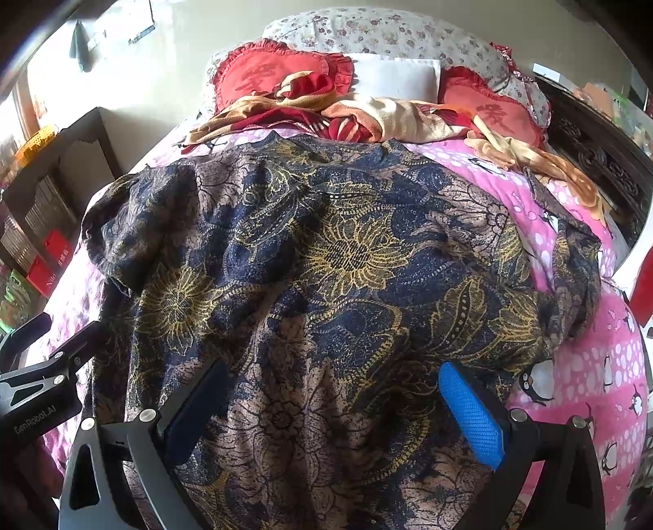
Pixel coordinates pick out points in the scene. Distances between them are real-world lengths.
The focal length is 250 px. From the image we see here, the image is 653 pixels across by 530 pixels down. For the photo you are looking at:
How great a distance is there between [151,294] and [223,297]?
0.278 feet

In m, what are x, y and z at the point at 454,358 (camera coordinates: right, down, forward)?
(0.077, 0.042, 0.136)

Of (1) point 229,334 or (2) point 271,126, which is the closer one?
(1) point 229,334

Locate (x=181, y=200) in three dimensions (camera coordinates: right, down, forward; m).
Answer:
(-0.161, -0.096, 0.229)

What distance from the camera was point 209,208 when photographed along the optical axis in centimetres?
22.9

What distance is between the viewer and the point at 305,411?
0.157 m

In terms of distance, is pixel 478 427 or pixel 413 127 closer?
pixel 478 427

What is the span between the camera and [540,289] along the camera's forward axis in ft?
0.596

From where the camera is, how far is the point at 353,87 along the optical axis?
0.508 m

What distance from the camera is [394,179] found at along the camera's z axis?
0.216 meters

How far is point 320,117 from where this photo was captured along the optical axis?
0.950 ft

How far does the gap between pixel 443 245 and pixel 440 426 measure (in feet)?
0.451

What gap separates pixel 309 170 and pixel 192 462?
263 millimetres

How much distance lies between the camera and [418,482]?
0.113 metres

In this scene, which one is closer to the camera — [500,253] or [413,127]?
[500,253]

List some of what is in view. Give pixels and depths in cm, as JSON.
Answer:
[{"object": "white pillow", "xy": [396, 78], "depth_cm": 49.7}]

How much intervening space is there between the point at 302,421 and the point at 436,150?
34.7 centimetres

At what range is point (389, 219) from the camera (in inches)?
8.44
